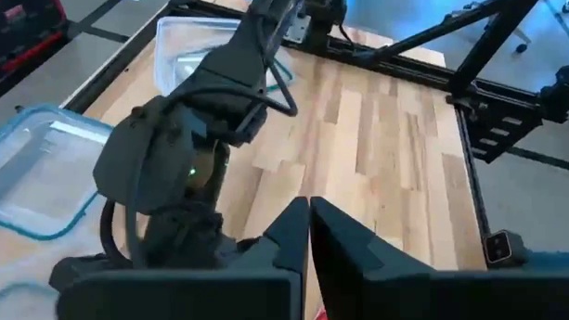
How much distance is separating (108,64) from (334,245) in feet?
2.42

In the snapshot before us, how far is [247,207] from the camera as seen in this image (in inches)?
19.81

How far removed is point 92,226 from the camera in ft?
1.44

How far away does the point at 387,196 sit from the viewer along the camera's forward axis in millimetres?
567

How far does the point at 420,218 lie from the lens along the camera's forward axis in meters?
0.55

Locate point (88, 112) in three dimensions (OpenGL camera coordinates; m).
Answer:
(-0.377, 0.091, -0.572)

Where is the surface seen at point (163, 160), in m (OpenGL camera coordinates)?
(-0.083, 0.000, -0.205)

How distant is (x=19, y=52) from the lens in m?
1.79

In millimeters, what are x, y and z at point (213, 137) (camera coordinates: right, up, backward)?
(-61, 19, -262)

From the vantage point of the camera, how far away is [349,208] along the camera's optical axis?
535mm

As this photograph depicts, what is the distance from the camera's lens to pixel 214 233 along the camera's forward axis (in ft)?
0.94

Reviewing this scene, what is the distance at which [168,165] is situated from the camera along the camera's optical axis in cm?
20.4

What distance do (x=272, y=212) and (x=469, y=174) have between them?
17.36 inches

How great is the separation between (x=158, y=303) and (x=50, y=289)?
1.529 ft

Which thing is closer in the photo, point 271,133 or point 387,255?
point 387,255

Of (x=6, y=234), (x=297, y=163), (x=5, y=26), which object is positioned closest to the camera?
(x=6, y=234)

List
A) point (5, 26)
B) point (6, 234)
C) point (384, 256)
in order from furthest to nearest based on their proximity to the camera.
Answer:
point (5, 26) → point (6, 234) → point (384, 256)

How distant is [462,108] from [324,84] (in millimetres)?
374

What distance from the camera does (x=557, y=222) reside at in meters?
1.70

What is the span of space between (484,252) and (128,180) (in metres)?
0.57

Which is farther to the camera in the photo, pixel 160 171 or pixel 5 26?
pixel 5 26

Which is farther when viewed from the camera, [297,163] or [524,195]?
[524,195]

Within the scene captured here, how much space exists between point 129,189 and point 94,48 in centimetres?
233.8
